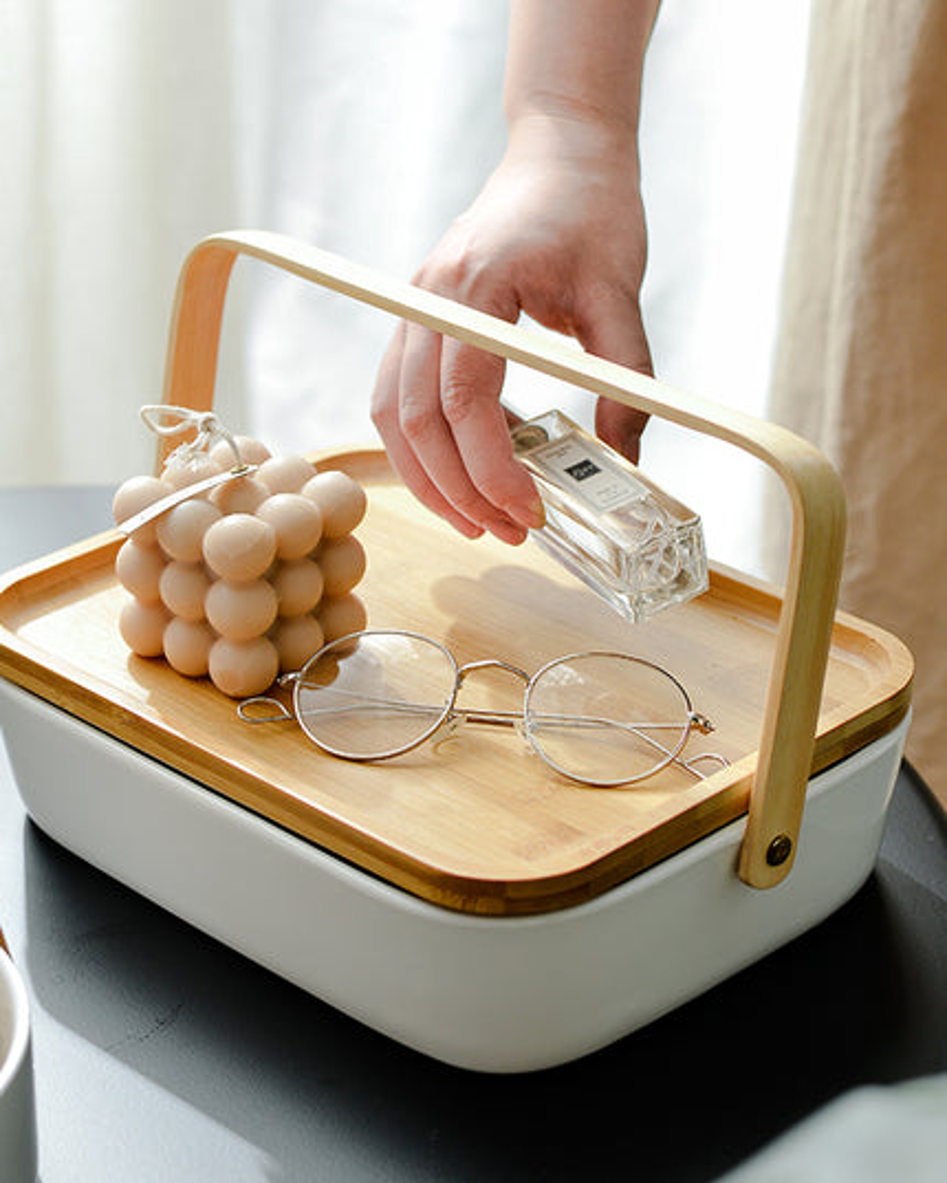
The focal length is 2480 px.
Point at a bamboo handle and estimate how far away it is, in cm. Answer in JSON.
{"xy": [628, 391], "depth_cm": 65.5}
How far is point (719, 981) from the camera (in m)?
0.707
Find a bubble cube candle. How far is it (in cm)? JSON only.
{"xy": [238, 562], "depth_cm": 71.7}
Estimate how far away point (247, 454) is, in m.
0.763
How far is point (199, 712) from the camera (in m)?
0.729
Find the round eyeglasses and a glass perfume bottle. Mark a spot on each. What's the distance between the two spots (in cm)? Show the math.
Round eyeglasses: at (556, 706), depth ~ 74.0 cm
Glass perfume bottle: at (611, 521), depth ~ 75.3 cm
Difference across the image ~ 5.8 cm
Depth difference = 75.3 - 74.0 = 1.3 cm
Total distance = sqrt(difference across the image**2 + depth difference**2) = sqrt(5.8**2 + 1.3**2) = 5.9 cm
